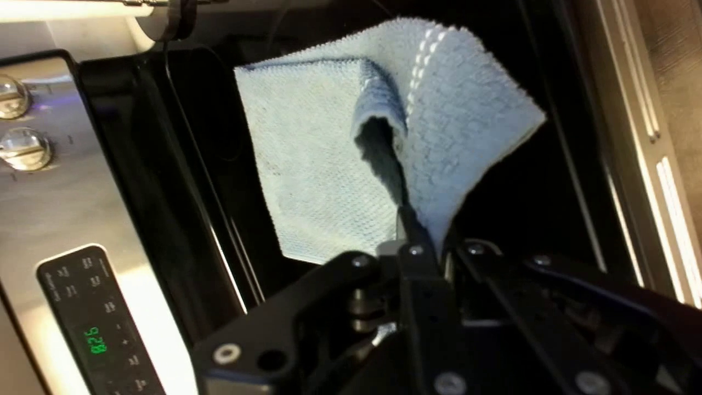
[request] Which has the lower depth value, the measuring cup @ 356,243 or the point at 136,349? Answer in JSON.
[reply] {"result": null}
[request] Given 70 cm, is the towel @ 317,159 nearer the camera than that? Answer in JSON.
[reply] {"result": true}
